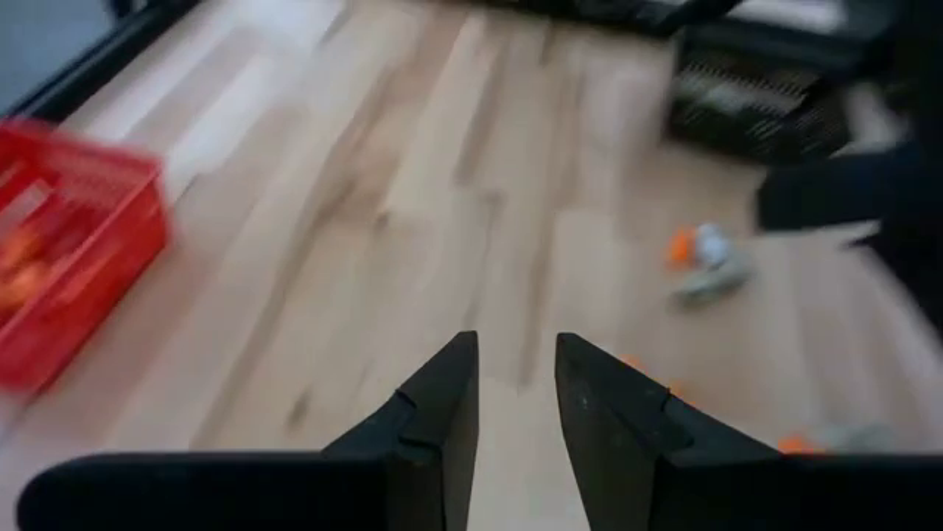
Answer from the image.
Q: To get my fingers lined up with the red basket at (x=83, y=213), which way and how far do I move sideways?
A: Left: 28.2 cm
